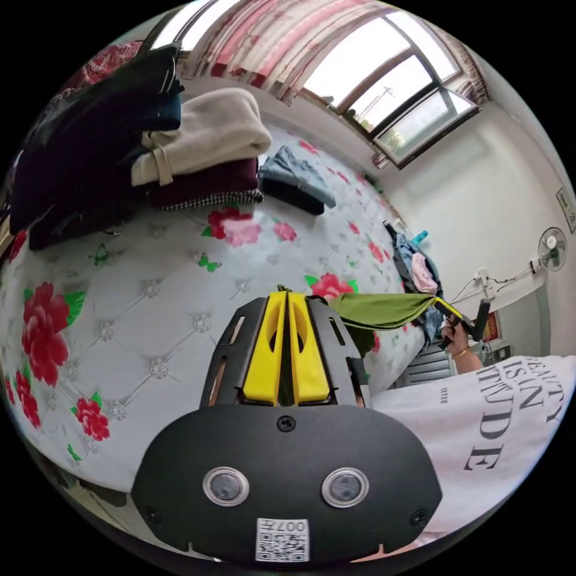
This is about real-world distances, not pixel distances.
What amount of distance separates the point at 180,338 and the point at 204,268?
15.2 centimetres

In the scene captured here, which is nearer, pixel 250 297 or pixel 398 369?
pixel 250 297

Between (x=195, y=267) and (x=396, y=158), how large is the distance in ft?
7.155

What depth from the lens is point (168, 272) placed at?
0.287 metres

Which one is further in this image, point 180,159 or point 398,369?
point 398,369

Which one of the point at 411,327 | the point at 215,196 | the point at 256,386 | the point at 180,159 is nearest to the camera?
the point at 256,386

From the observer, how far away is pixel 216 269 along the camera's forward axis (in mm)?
347

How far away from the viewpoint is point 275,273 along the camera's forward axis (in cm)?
42.6

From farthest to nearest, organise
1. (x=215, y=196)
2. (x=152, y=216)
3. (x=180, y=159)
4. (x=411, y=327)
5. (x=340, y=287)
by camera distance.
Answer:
(x=411, y=327) → (x=340, y=287) → (x=215, y=196) → (x=152, y=216) → (x=180, y=159)

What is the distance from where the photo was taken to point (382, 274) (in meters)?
0.776

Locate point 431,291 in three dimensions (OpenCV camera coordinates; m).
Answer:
(0.889, -0.008, 0.831)

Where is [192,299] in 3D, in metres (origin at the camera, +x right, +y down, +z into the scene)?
(-0.187, 0.014, 0.298)

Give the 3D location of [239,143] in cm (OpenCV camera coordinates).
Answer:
(-9.1, -27.3, 23.1)

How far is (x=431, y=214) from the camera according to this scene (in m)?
1.395

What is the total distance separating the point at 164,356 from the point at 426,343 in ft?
4.225

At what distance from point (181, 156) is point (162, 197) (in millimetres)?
97

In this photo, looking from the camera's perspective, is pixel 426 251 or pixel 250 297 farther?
pixel 426 251

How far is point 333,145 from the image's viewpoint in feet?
4.480

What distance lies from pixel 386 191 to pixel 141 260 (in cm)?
257.9

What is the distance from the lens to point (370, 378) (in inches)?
17.98

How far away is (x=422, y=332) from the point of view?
2.775 feet

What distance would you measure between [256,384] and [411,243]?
4.921 ft

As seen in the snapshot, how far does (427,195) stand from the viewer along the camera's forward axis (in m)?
1.379
